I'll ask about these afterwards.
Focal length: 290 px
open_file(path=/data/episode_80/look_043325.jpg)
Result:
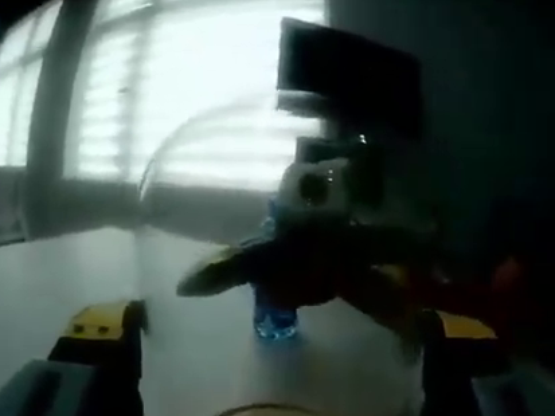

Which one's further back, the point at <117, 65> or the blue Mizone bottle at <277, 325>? the point at <117, 65>
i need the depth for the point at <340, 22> 119 centimetres
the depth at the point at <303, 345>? 39 centimetres
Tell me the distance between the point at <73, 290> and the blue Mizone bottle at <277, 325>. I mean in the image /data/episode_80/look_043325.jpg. 41 centimetres
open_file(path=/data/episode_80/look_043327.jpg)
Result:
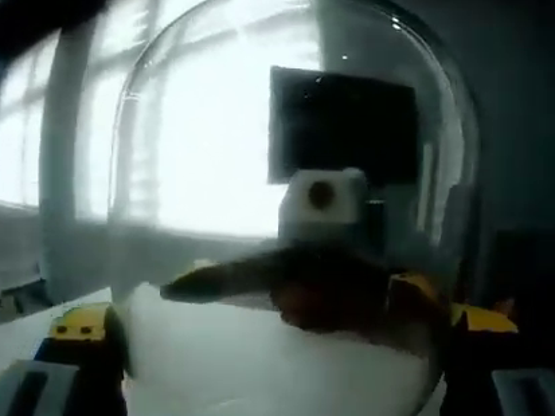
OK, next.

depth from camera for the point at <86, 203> 166 centimetres
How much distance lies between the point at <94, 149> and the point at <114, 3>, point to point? 134 centimetres
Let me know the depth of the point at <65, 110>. 177 centimetres
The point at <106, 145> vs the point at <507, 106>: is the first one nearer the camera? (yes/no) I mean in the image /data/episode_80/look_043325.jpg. no
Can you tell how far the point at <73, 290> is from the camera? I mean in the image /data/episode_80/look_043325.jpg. 45 centimetres
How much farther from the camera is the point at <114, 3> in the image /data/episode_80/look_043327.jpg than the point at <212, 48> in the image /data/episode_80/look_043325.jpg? 32 centimetres
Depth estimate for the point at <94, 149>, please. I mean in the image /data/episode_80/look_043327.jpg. 164 centimetres
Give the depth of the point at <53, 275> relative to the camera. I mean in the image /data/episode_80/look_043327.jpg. 169 centimetres
